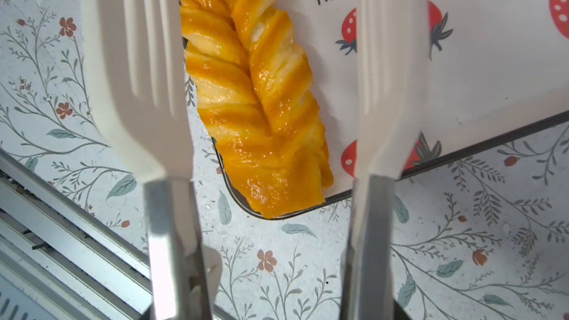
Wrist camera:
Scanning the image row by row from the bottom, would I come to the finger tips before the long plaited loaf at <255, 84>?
Yep

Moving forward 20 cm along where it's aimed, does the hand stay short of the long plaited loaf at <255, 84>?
Nope

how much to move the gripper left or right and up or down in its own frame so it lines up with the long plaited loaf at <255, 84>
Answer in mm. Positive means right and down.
[-13, -23]

